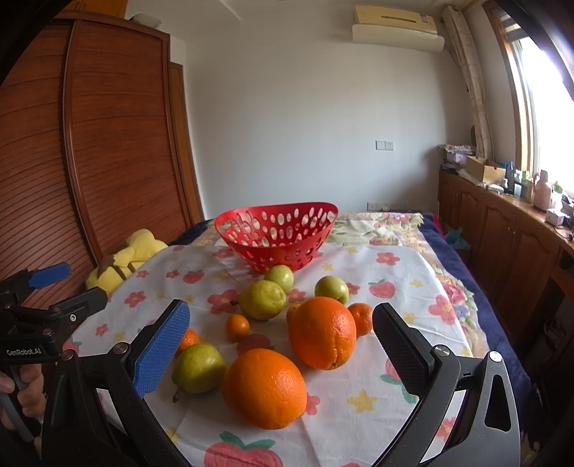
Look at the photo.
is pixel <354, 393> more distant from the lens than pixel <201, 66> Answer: no
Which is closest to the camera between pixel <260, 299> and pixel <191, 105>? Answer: pixel <260, 299>
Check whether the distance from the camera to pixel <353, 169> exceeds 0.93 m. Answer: yes
